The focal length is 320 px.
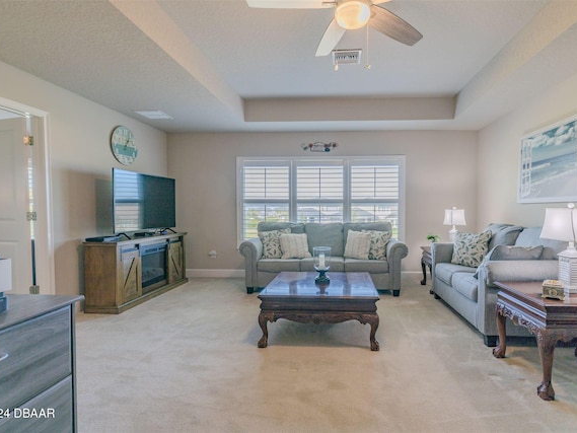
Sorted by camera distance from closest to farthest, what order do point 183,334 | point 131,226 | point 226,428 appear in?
point 226,428, point 183,334, point 131,226

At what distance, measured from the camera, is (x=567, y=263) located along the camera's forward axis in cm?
215

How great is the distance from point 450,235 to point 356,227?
1375mm

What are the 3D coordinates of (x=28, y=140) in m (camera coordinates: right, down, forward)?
(-2.60, -0.76, 3.26)

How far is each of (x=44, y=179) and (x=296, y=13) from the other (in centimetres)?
295

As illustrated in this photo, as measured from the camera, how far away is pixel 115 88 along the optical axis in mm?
3456

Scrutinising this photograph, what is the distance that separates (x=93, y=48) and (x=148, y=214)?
230cm

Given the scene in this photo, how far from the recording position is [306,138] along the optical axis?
17.7ft

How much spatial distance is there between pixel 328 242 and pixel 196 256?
2348 millimetres

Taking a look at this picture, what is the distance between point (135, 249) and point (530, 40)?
15.1 feet

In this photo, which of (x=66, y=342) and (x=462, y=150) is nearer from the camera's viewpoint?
(x=66, y=342)

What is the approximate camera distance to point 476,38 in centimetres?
291

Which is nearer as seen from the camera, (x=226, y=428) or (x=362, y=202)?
(x=226, y=428)

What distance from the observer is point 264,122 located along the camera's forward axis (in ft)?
15.8

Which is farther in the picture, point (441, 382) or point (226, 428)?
point (441, 382)

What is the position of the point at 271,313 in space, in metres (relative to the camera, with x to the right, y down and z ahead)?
(-0.15, 0.84, 2.75)

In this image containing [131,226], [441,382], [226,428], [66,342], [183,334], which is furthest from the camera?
[131,226]

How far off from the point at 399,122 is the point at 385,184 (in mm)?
1040

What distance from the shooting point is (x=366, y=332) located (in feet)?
9.87

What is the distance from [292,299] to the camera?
271 cm

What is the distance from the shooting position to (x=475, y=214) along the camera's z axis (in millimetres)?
5184

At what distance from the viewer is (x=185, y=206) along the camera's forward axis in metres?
5.63

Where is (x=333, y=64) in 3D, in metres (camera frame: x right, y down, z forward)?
(0.49, -1.67, 3.48)
